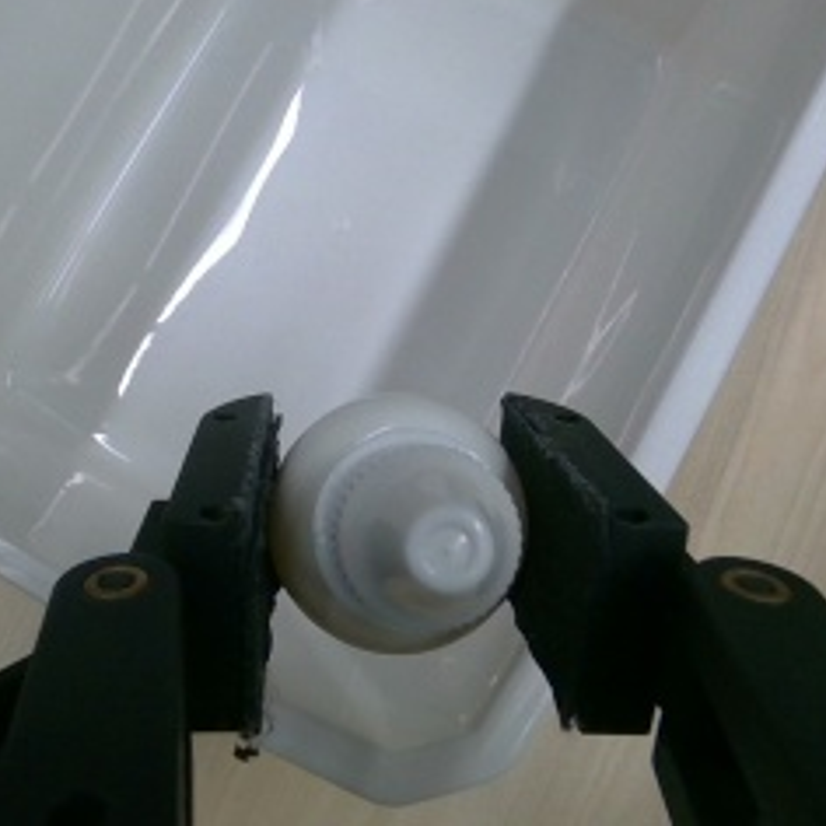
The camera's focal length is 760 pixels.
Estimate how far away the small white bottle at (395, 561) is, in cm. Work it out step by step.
True span ≈ 3.0 cm
Endpoints: (395, 397), (395, 652)
Span in pixels = 652 − 397 = 255 px
Depth = focal length × true span ÷ span in pixels = 760 × 3.0 ÷ 255 = 8.9 cm
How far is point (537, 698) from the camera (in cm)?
11.4
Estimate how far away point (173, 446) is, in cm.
25.2
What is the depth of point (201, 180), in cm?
26.2
